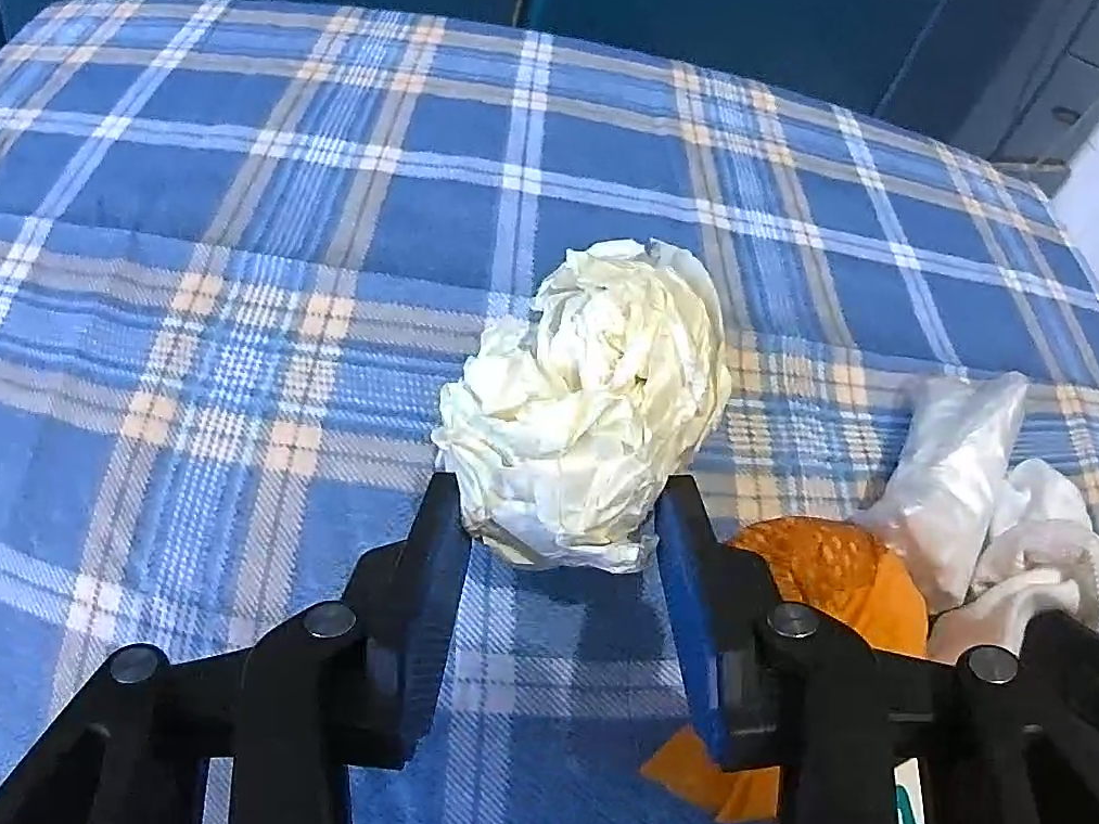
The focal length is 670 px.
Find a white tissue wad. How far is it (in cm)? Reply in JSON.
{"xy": [574, 412], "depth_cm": 10.1}
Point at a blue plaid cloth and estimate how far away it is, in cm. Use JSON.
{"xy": [116, 373], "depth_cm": 14.0}
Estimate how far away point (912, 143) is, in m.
0.298
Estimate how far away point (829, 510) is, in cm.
16.0
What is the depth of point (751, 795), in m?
0.103
